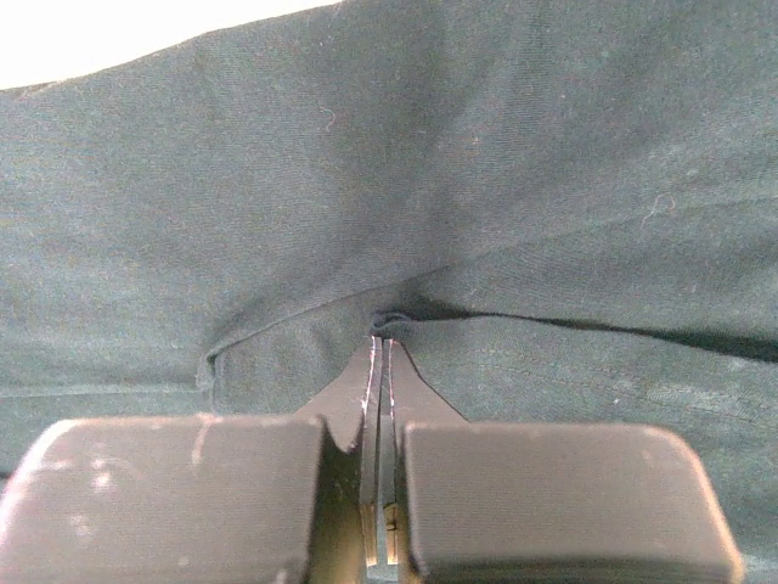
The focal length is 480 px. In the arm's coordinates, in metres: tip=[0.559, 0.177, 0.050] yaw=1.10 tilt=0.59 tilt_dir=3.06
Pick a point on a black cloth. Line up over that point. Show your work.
Black cloth: pixel (536, 179)
Going straight down, the gripper lands at: (397, 323)
Offset right in the image ≈ 0.043 m
Offset up in the image ≈ 0.051 m
Image right, in the arm's axes = (cos(yaw), sin(yaw)) = (cos(1.10), sin(1.10)) = (0.454, 0.891)
Image up, in the arm's axes = (-sin(yaw), cos(yaw)) = (-0.891, 0.454)
Move = offset right · image right + offset up · image up = 0.043 · (0.454, 0.891) + 0.051 · (-0.891, 0.454) = (-0.026, 0.061) m
New position = tip + move = (0.559, 0.177) + (-0.026, 0.061) = (0.533, 0.238) m
Distance to move = √((-0.026)² + 0.061²) = 0.066 m
Lined up before moving (within 0.02 m)? 0.066 ≥ 0.02, so no
